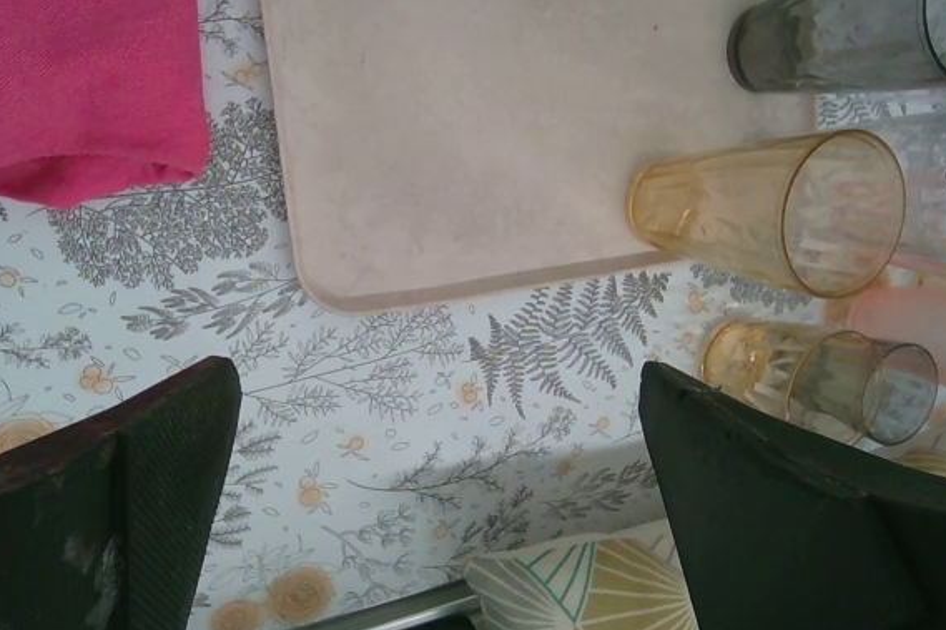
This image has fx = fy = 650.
### Project the fingertip-to-pink cloth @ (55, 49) vector onto the approach axis: how long is it? Use a full sentence.
The gripper's remaining advance to be level with the pink cloth is 17.6 cm.

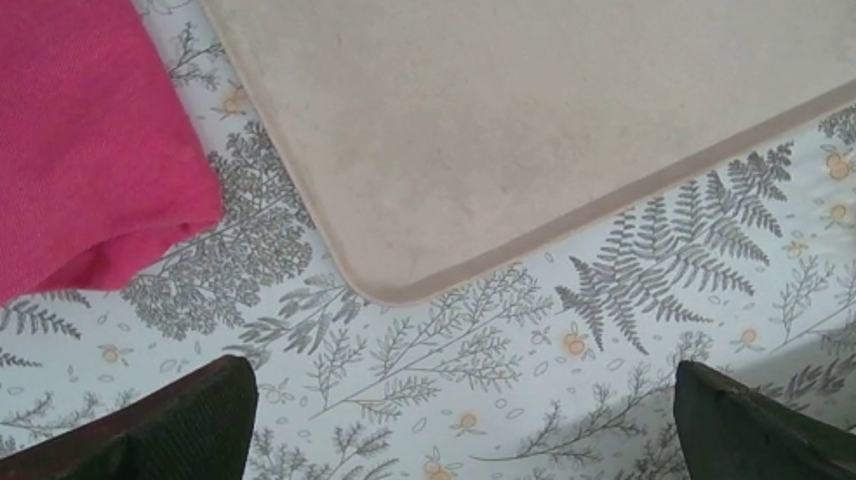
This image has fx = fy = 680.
### Project the fingertip-to-pale pink-beige rectangular tray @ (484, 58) vector onto the approach axis: how long is it? Use a full sentence.
The gripper's remaining advance to be level with the pale pink-beige rectangular tray is 24.2 cm.

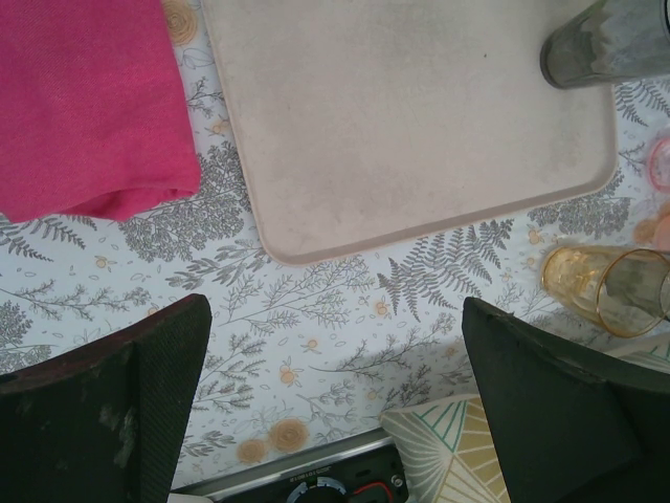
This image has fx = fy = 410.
### Project the fingertip-to-patterned pillow @ (443, 439) vector onto the approach axis: how long is it? Use a full sentence.
The gripper's remaining advance to be level with the patterned pillow @ (443, 439) is 2.4 cm.

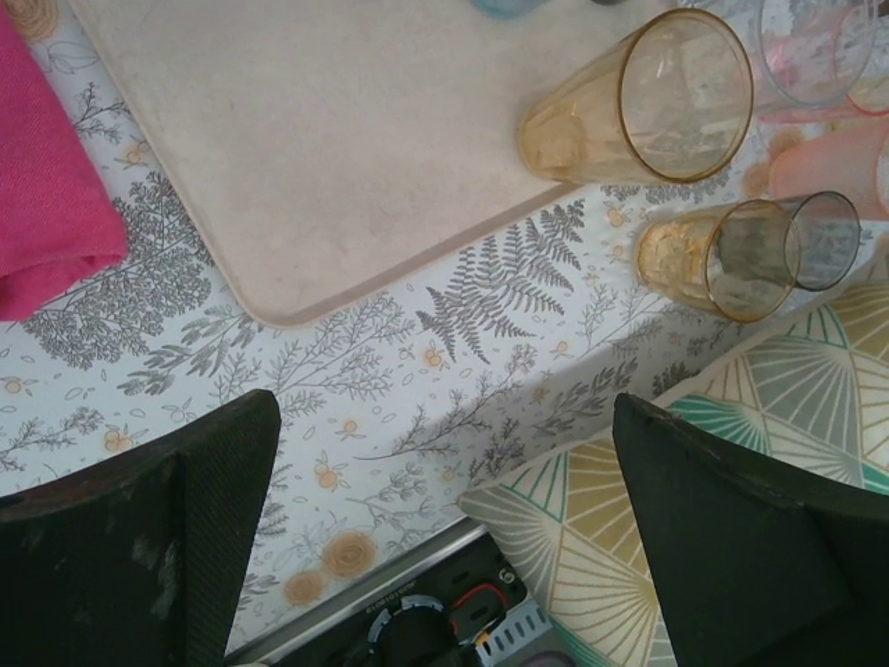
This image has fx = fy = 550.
### Project the fingertip-to-pale pink-beige tray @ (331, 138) vector onto the approach axis: how long is it? Use a full sentence.
The gripper's remaining advance to be level with the pale pink-beige tray is 24.5 cm.

